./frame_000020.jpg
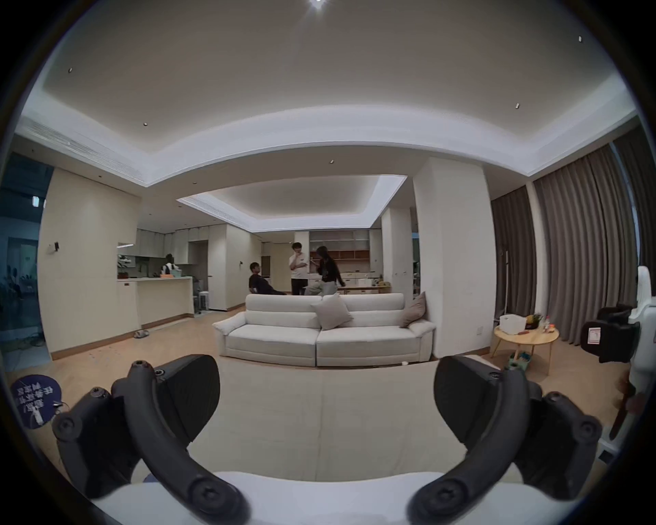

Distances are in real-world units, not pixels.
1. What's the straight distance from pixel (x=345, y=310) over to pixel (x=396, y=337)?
75 cm
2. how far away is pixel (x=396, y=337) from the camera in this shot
193 cm
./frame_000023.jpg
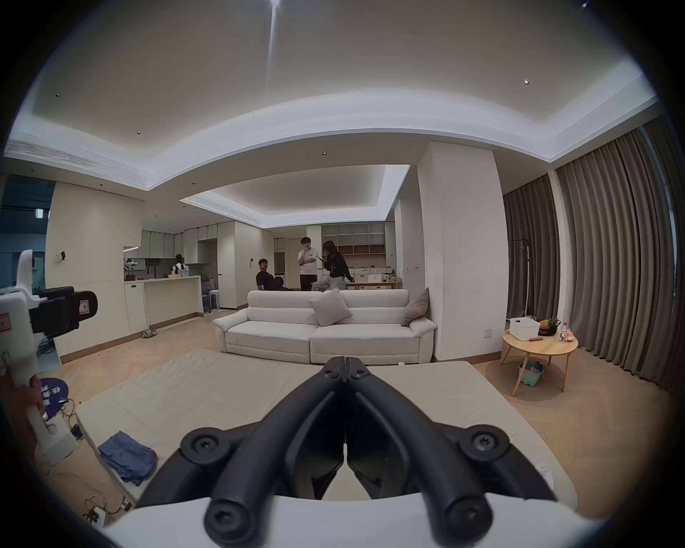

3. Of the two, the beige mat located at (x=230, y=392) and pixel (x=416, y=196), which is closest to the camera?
The beige mat located at (x=230, y=392)
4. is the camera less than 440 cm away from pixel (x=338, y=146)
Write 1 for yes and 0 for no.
1
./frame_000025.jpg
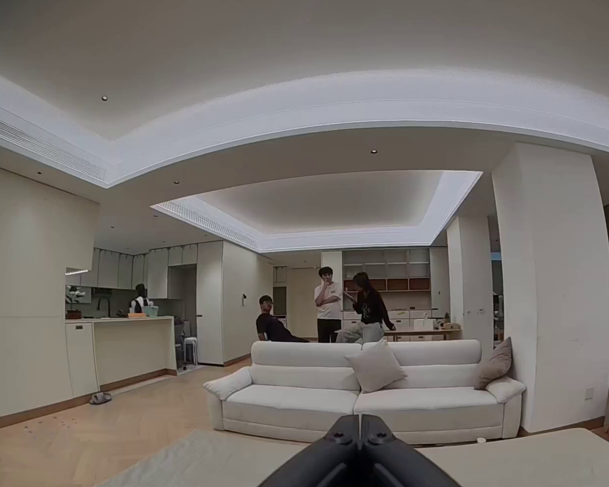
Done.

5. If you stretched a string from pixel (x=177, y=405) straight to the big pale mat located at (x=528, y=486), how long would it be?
332 cm
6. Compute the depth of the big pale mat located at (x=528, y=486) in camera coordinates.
44 cm
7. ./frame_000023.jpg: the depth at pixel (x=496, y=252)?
167 cm
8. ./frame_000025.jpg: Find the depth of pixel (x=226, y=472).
81 cm
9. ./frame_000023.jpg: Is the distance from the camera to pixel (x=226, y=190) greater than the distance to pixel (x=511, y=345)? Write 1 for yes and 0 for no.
1
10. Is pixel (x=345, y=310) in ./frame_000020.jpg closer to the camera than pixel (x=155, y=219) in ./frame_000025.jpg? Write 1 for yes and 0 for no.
1
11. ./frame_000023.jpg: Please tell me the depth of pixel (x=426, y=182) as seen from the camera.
199 cm
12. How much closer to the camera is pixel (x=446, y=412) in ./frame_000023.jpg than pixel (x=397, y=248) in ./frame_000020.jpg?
319 cm
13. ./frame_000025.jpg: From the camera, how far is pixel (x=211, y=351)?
494 cm
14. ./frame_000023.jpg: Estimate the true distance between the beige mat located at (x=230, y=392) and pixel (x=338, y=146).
231 cm
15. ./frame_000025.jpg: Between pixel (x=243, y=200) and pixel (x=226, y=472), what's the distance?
380 cm
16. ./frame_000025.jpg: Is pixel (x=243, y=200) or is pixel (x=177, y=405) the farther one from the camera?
Pixel (x=243, y=200)
